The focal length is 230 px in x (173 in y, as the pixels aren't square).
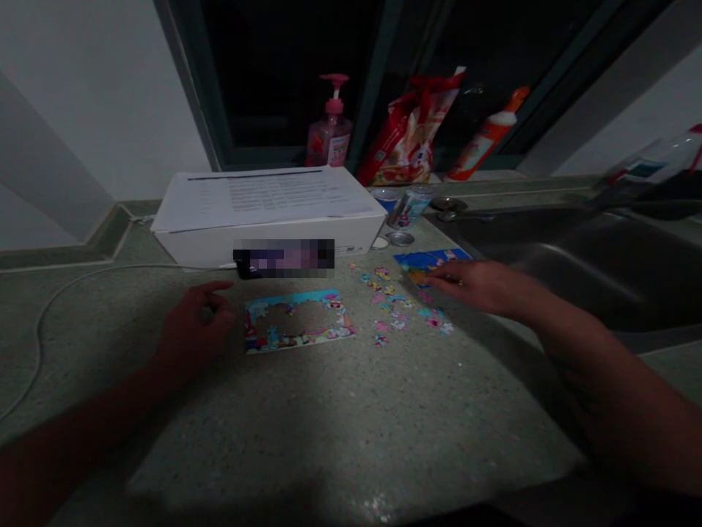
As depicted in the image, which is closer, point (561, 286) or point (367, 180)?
point (367, 180)

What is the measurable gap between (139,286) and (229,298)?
159 mm

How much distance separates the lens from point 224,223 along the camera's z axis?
29.1 cm

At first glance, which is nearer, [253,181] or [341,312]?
[341,312]

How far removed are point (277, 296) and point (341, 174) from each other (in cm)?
33.8

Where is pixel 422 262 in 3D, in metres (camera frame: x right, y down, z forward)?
(0.133, -0.003, 0.477)

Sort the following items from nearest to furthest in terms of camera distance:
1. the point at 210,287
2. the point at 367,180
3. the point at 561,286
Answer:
1. the point at 210,287
2. the point at 367,180
3. the point at 561,286

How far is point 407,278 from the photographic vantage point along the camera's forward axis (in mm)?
436

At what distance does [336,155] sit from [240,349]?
0.525 meters

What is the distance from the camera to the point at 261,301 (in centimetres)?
33.9

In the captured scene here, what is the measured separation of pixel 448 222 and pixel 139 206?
28.38 inches

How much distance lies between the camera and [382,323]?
35.4 centimetres

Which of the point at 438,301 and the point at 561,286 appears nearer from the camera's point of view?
the point at 438,301

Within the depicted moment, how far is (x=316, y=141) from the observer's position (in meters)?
0.459

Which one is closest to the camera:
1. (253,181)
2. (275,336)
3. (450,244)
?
(275,336)

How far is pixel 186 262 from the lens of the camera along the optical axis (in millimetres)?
318

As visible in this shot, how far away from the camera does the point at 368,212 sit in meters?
0.363

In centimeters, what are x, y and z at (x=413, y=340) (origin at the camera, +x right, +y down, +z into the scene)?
(8.3, 14.3, 34.5)

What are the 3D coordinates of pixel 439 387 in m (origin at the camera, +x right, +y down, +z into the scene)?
(0.103, 0.198, 0.304)

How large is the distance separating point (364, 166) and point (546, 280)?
27.81 inches

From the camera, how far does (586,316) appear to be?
0.268m

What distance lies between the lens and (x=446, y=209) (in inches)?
23.17

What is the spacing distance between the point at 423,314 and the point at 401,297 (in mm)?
43
